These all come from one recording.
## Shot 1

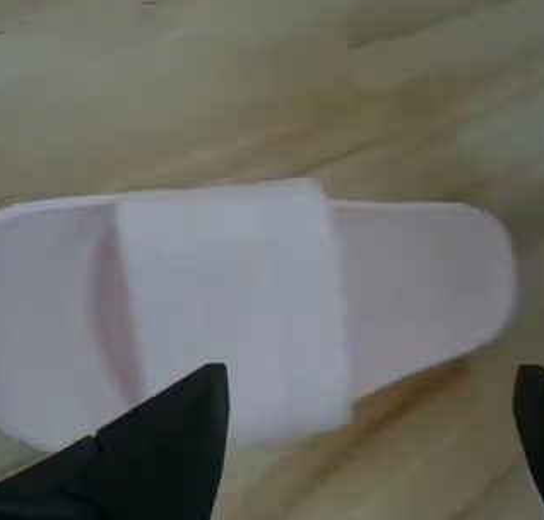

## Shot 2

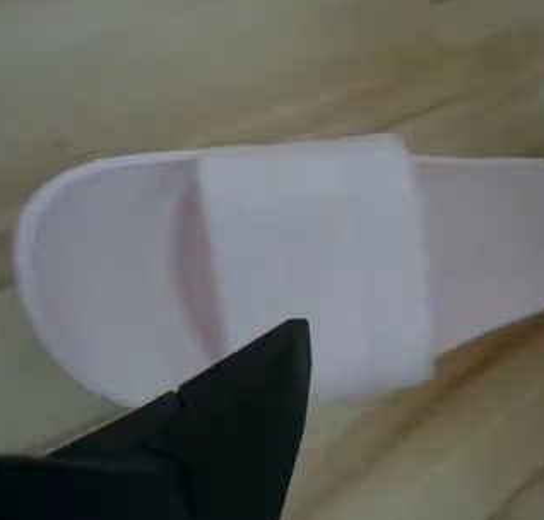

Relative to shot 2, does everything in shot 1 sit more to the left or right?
left
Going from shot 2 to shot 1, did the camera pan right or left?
right
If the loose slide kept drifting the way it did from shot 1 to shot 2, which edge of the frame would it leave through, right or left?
right
